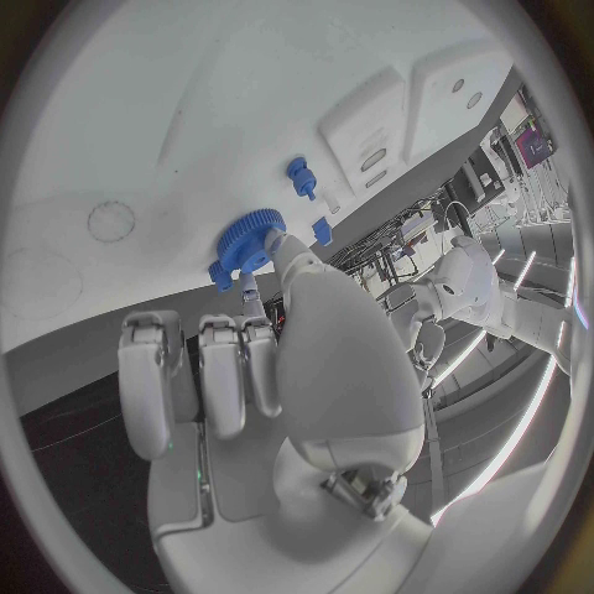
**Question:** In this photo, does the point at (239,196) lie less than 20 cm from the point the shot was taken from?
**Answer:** Yes

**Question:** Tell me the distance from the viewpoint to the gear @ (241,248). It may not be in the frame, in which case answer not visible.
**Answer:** 12.2 cm

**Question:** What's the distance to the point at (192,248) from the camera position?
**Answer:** 10.7 cm

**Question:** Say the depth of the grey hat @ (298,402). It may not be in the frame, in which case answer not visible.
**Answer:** not visible

